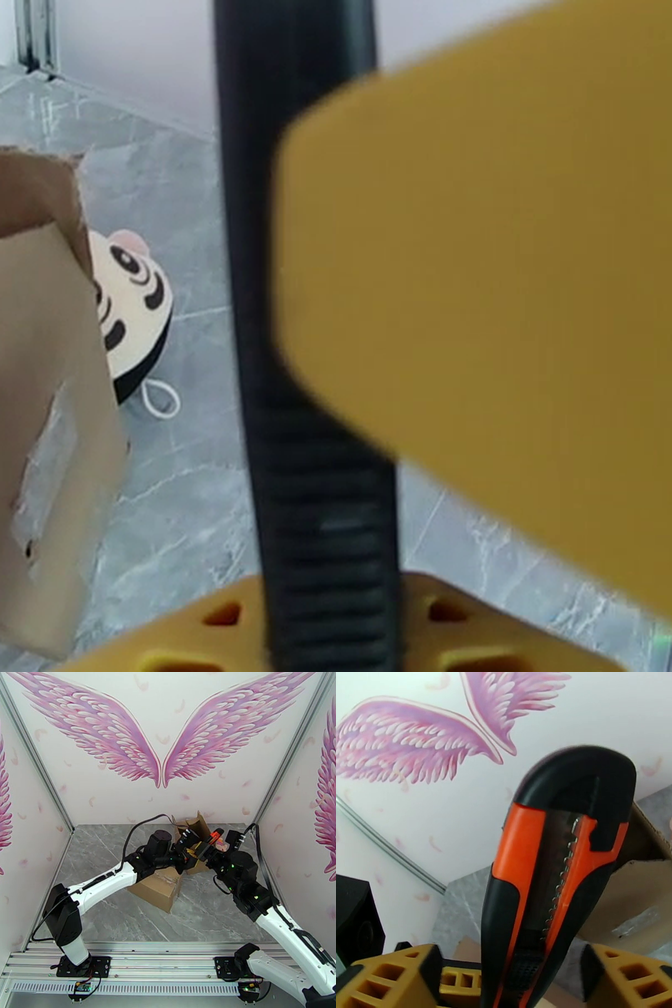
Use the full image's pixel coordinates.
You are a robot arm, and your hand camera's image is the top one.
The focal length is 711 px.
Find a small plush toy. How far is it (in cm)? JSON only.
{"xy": [131, 312], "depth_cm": 36.0}
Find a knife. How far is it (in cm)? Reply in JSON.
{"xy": [260, 234], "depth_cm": 5.6}
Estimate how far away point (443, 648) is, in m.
0.069
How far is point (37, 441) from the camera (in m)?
0.210
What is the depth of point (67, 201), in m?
0.208
